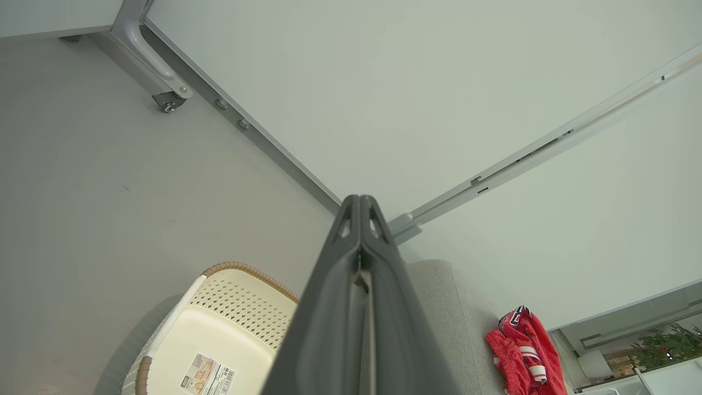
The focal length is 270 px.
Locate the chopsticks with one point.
not in view

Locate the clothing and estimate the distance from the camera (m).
(520, 350), 0.510 m

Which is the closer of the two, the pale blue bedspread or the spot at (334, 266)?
pale blue bedspread not found

